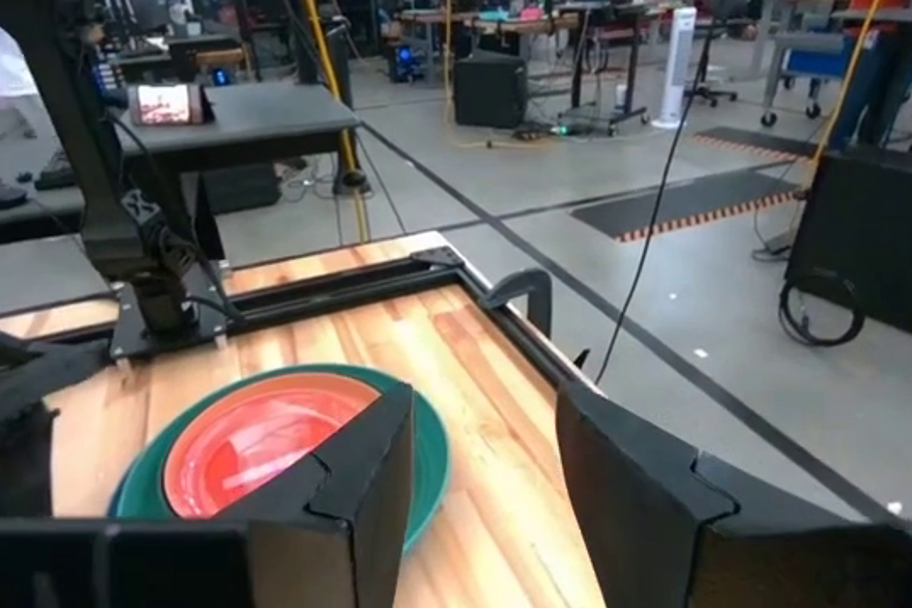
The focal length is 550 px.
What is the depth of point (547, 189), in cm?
325.6
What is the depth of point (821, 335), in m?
1.911
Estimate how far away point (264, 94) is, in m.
1.221
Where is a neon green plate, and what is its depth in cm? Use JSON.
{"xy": [141, 498], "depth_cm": 40.8}
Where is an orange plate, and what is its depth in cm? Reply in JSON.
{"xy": [281, 415], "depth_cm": 49.5}
